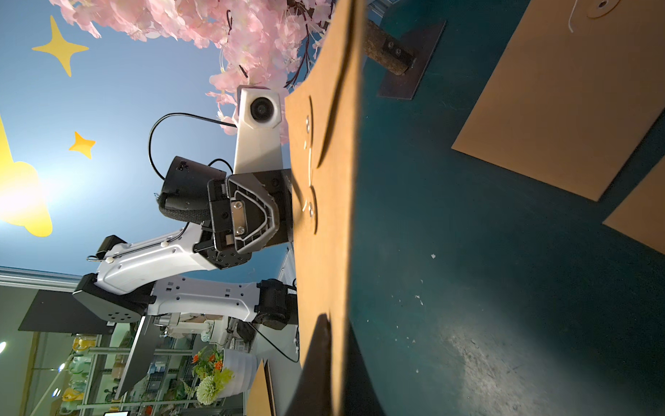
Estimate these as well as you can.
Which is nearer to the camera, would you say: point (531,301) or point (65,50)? point (531,301)
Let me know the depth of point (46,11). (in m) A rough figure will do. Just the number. 0.50
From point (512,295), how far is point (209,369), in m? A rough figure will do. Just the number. 0.93
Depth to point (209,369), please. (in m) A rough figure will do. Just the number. 0.84
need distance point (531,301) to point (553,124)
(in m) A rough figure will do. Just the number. 0.17
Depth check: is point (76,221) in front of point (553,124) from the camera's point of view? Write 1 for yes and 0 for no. 0
